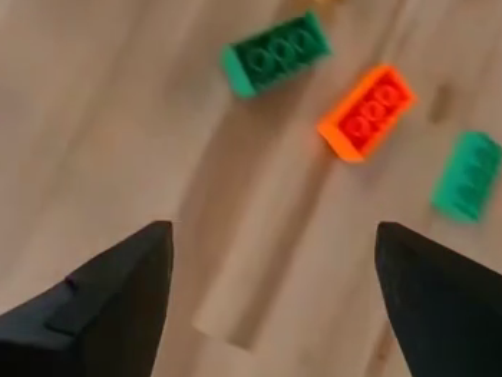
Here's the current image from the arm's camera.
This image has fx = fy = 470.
**How far into the scene is the small orange block located at (356, 125), counting from the camera? Give it in inches. Format: JSON**
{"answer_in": 12}

**Is the breadth of the small orange block located at (356, 125) smaller than 2 in? Format: JSON**
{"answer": true}

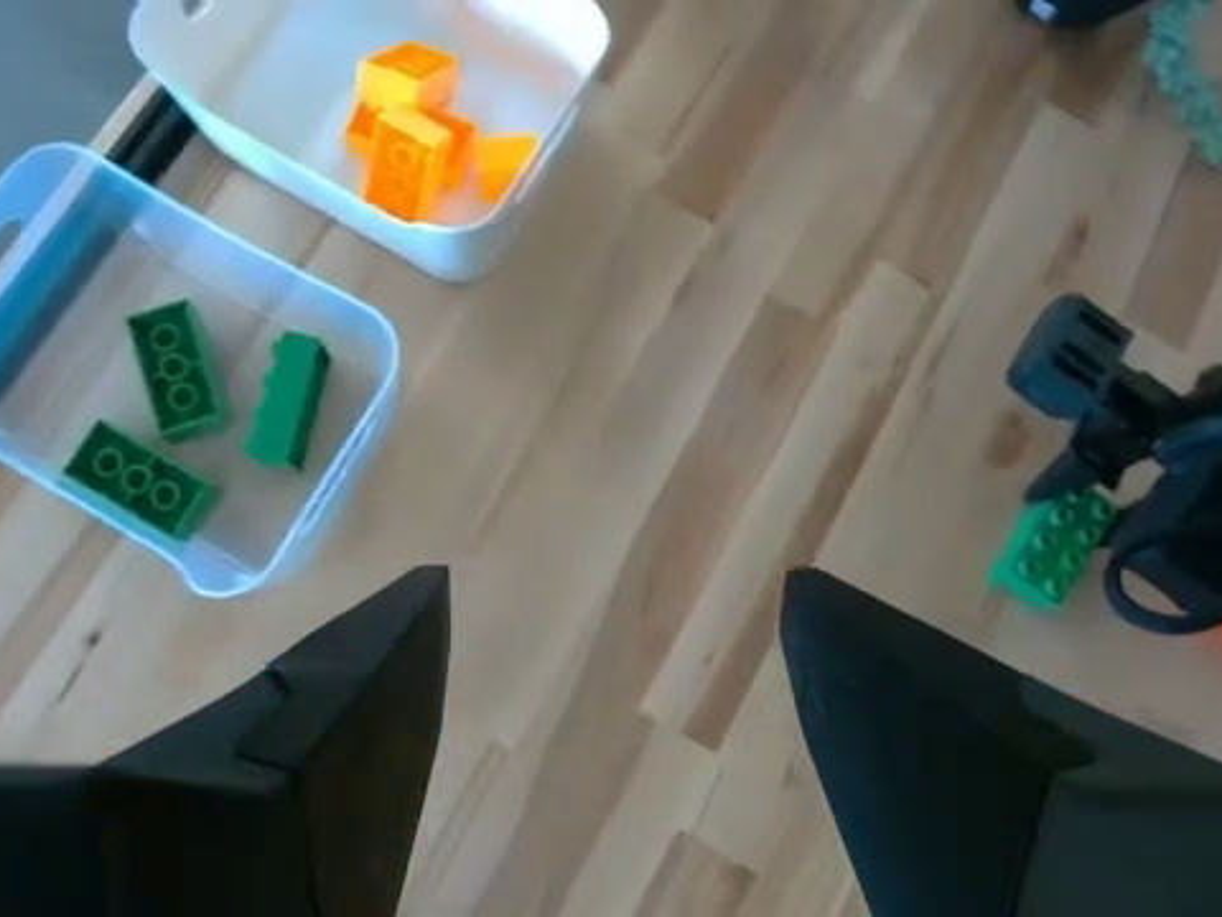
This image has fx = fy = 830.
**How far into the scene is the green block located at (118, 467), counting from the camera? Give it in inches. Format: JSON**
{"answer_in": 16}

**Is the breadth of the yellow-orange block located at (411, 151) smaller than 2 in? Format: JSON**
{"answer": true}

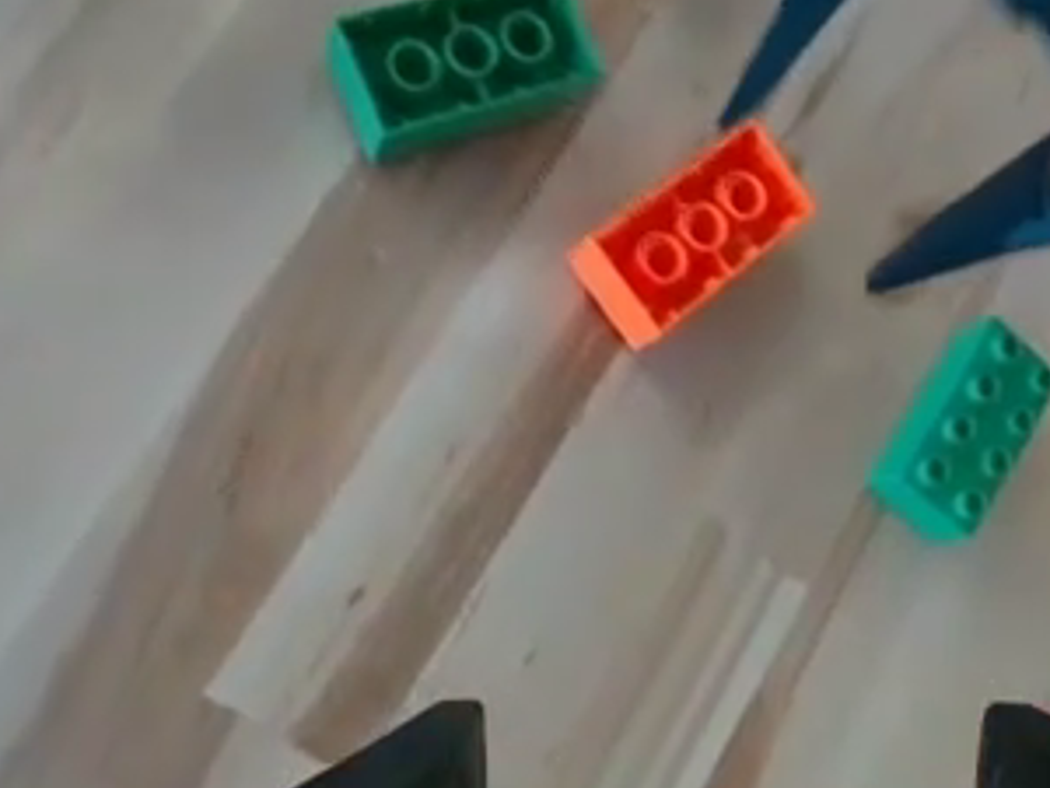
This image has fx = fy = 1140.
**How far into the scene is the red-orange block located at (698, 232), counting from the camera? Give it in inches. Format: JSON**
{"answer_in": 13}

**Is the breadth of the red-orange block located at (698, 232) smaller than 3 in? Format: JSON**
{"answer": true}

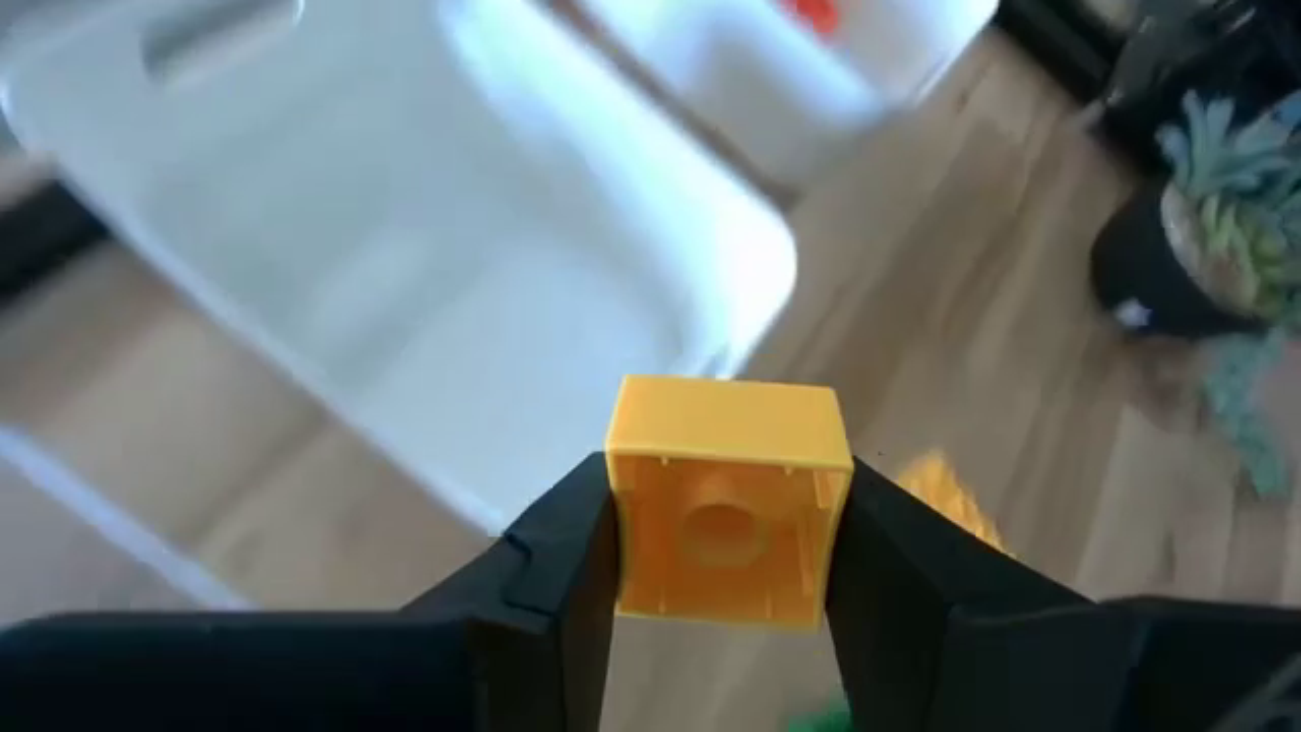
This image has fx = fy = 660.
**How far into the scene is the small orange block located at (728, 460), counting from the camera? Give it in inches. Format: JSON**
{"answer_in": 3}

